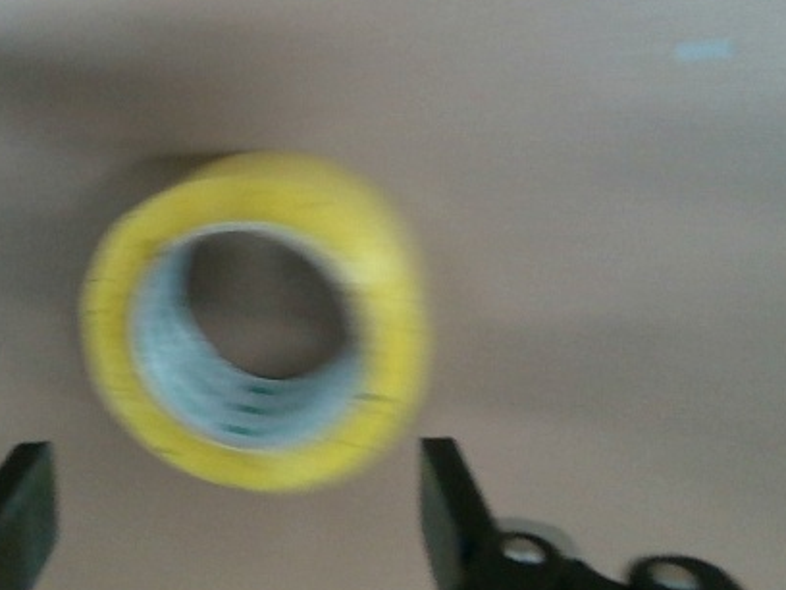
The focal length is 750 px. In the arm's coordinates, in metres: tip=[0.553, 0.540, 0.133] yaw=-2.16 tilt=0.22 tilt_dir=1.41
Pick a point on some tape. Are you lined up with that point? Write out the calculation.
Tape: pixel (257, 319)
Going straight down, the gripper lands at: (319, 283)
Gap right in the picture ~ -0.025 m
Gap up in the picture ~ -0.015 m
Picture right, in the arm's axes = (cos(yaw), sin(yaw)) = (cos(-2.16), sin(-2.16)) = (-0.556, -0.831)
Picture up, in the arm's axes = (-sin(yaw), cos(yaw)) = (0.831, -0.556)
Move = gap right * picture right + gap up * picture up = -0.025 * (-0.556, -0.831) + (-0.015) * (0.831, -0.556) = (0.001, 0.029) m
Target = tip + move = (0.553, 0.540) + (0.001, 0.029) = (0.554, 0.569) m
Distance to move = sqrt(0.001**2 + 0.029**2) = 0.029 m
Lined up (within 0.02 m)? 0.029 >= 0.02, so no
